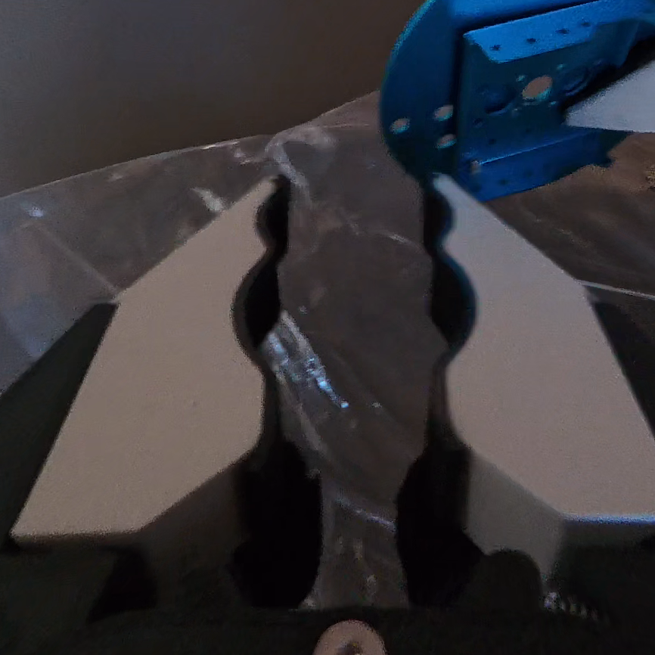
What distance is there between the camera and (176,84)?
0.194 meters

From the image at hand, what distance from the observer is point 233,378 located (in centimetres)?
8.4

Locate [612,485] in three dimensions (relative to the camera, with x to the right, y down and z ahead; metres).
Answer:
(0.032, 0.017, 0.069)

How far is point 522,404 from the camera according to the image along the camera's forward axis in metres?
0.078

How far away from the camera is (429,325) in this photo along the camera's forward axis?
19.3 centimetres

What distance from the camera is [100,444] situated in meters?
0.077

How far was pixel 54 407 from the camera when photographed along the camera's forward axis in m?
0.081

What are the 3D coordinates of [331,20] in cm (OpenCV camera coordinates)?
(0.2, -11.9, 21.9)

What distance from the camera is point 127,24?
0.641 feet

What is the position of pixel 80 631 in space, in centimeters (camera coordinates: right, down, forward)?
(-2.1, 2.5, 5.7)

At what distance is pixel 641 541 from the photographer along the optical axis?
65 millimetres

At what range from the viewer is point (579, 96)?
0.141m
